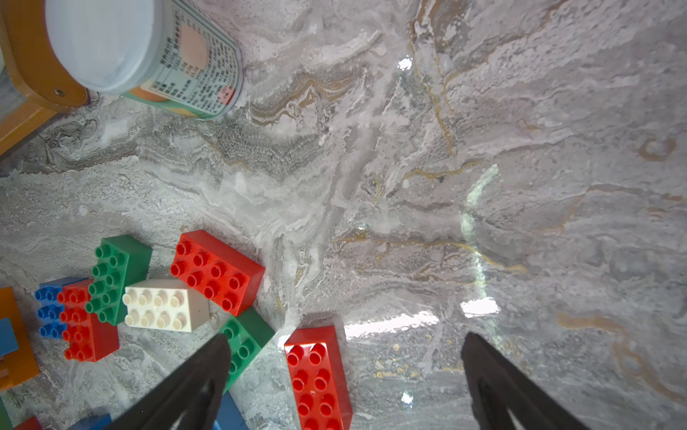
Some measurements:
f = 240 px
I need the depth offset of the spot at 137,248 relative to the spot at 310,292, please. I need it in inches. Just the number.
Answer: 1.1
I need the depth offset of the spot at 326,338 relative to the marble tabletop at 520,149, please. I need it in inches. Just the number.
Answer: 0.9
